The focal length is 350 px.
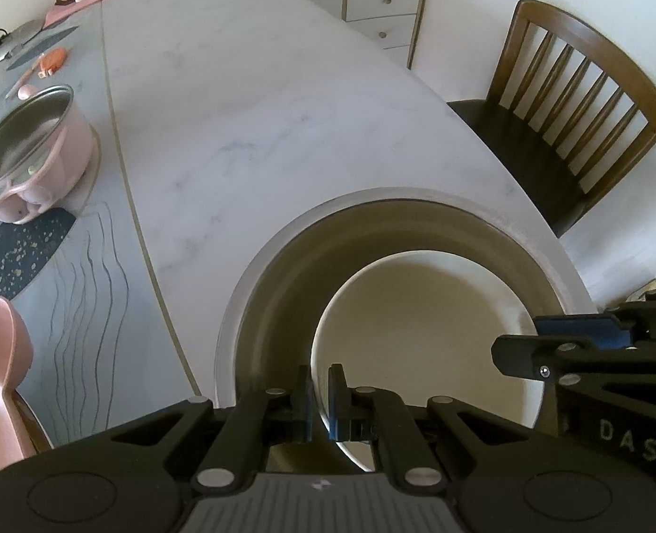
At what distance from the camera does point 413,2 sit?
0.91 metres

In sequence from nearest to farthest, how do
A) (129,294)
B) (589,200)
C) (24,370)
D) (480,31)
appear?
1. (24,370)
2. (129,294)
3. (589,200)
4. (480,31)

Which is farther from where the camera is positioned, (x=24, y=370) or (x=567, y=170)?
(x=567, y=170)

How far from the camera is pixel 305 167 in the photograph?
0.27 metres

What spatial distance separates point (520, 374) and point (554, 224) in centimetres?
67.3

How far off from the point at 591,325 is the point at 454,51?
1.17m

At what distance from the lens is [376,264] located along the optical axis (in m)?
0.16

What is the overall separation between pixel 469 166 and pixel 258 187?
0.18 metres

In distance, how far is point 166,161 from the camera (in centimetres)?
27.2

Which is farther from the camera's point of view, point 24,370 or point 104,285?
point 104,285

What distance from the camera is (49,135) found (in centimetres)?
19.2

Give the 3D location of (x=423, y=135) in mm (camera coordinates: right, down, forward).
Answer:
(85, -117, 292)

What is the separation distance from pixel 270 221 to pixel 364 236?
80 millimetres

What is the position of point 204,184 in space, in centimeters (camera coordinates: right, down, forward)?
(-9.5, -6.5, 26.0)

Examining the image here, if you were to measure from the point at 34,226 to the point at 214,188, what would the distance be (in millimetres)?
184

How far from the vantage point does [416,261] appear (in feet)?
0.53

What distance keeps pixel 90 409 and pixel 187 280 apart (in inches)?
4.42

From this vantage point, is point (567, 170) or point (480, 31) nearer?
point (567, 170)

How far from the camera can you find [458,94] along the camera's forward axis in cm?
106.4

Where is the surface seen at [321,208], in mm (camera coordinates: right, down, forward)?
(-3, -31, 189)

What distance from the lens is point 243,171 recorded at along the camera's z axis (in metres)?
0.27

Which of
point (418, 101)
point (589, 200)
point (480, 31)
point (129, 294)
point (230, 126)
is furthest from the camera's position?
point (480, 31)

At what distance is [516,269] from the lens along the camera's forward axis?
18.3 cm
